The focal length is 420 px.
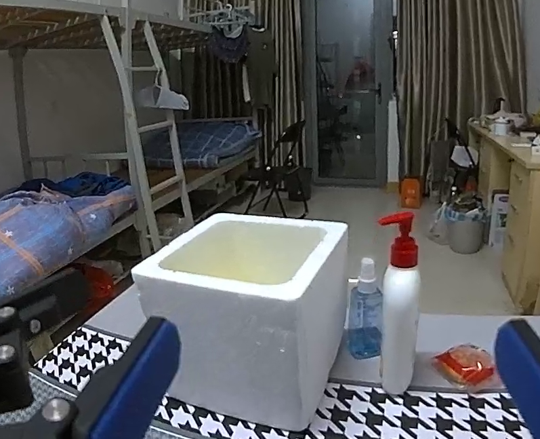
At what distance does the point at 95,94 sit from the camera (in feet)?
9.758

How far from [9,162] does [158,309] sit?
247.7 centimetres

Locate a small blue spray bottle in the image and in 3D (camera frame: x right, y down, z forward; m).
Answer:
(364, 315), at (0.106, 0.112, 0.463)

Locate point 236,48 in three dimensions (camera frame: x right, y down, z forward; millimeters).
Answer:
(-273, -1241, 2876)

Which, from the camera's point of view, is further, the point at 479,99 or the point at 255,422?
the point at 479,99

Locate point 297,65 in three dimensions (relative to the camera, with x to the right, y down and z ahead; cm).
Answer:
(22.2, -141.5, 365.8)

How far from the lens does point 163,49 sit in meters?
3.512

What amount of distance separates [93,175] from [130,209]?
0.897 feet

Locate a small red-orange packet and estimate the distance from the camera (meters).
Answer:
[463, 364], 0.407 meters

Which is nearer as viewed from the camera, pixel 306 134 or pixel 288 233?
pixel 288 233

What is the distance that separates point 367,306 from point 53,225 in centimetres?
129.3

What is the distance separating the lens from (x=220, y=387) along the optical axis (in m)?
0.385

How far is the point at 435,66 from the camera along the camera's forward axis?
3.271 meters

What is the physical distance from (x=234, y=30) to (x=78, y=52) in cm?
120.9

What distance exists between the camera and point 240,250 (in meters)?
0.511

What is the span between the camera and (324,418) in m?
0.387

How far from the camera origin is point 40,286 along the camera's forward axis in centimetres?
15.2

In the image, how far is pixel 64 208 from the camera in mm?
1491

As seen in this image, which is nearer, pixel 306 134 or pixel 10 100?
pixel 10 100
